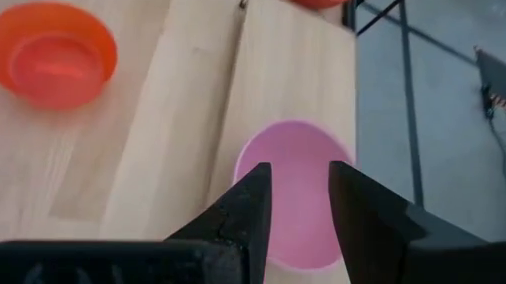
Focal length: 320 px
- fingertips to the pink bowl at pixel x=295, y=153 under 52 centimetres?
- yes
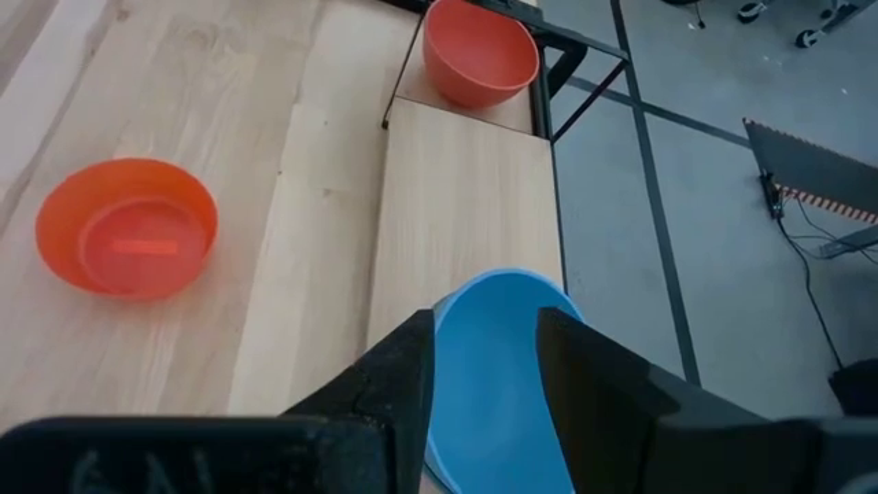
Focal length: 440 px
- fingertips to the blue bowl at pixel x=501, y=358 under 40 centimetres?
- yes
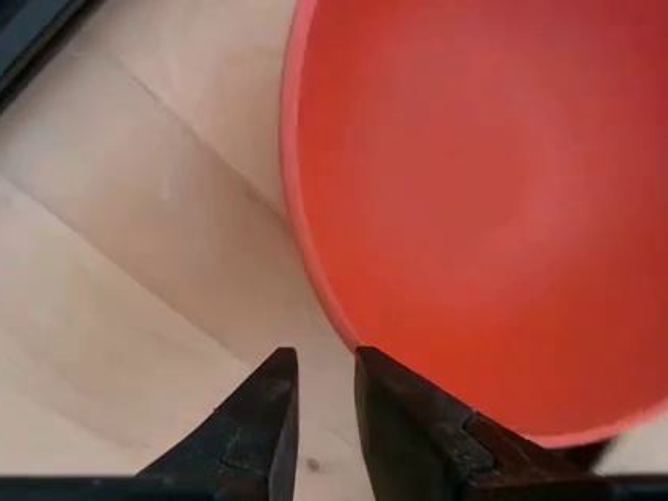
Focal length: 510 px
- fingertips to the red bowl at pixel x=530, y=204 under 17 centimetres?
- yes
